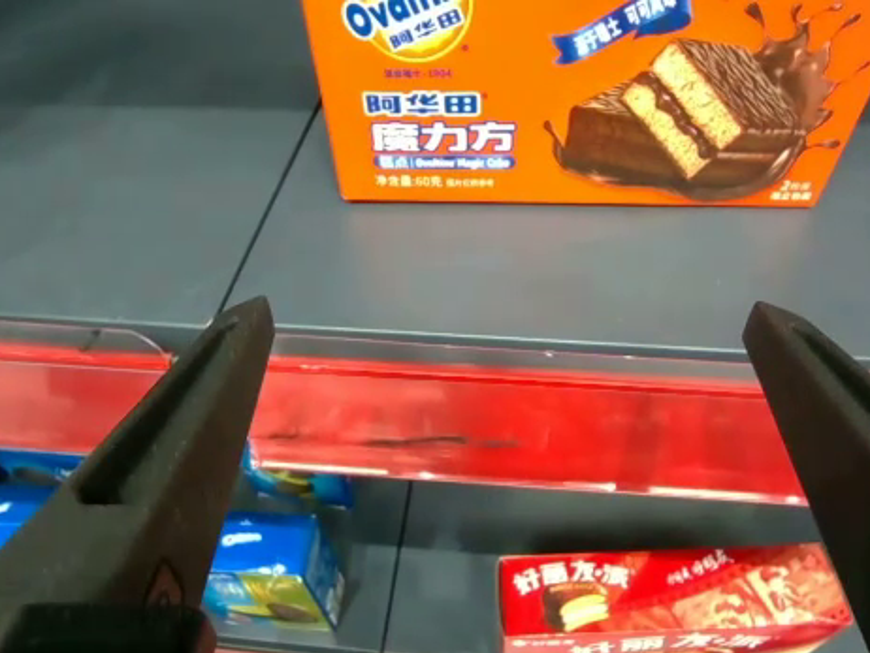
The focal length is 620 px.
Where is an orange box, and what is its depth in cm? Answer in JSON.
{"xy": [599, 102], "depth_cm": 20.1}
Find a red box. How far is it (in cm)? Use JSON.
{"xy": [708, 605], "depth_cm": 49.6}
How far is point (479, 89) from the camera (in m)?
0.199
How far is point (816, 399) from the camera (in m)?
0.098
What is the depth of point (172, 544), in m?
0.078
